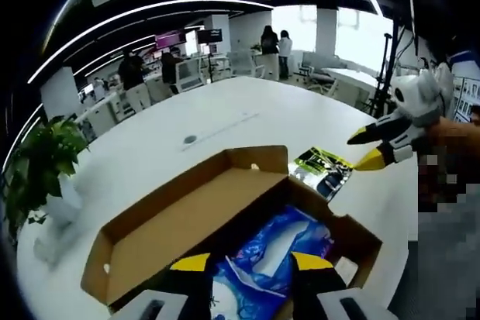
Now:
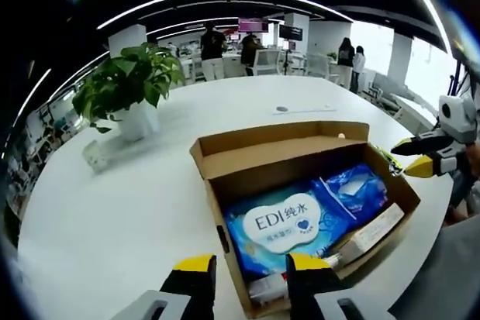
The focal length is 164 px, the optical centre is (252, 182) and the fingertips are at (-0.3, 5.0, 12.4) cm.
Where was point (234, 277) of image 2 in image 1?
out of view
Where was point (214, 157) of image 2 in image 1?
[122, 246]
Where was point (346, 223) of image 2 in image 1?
[272, 307]
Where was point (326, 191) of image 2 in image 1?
[236, 277]
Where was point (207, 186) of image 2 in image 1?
[110, 312]
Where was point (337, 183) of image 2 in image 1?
[249, 260]
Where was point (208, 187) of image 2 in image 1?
[111, 313]
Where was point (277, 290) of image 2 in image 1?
out of view
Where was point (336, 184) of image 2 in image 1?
[247, 264]
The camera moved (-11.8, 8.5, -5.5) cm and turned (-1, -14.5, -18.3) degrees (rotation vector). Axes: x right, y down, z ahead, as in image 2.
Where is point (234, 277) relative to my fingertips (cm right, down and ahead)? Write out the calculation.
Match in image 1: out of view, so can't triangulate
Estimated depth ~ 12.0 cm
Right of the camera ~ -1.5 cm
Down from the camera ~ 7.9 cm
From the fingertips = (right, down, depth) - fingertips = (-1.5, 7.9, 12.0) - (-0.3, 5.0, 12.4) = (-1.2, 2.9, -0.4) cm
Is that point where the fingertips would close? no
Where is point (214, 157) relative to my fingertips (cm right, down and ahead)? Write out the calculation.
Match in image 1: (122, 246)
Lens distortion: too large to triangulate
Estimated depth ~ 28.8 cm
Right of the camera ~ -6.8 cm
Down from the camera ~ -4.5 cm
From the fingertips = (right, down, depth) - fingertips = (-6.8, -4.5, 28.8) - (-0.3, 5.0, 12.4) = (-6.5, -9.5, 16.4) cm
Is that point where the fingertips would close? no
